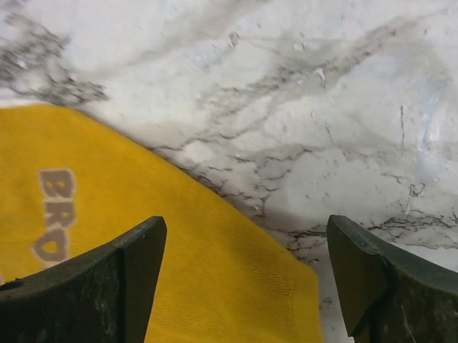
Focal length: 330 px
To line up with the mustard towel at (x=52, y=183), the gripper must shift left.
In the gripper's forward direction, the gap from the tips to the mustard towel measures 3.1 inches.
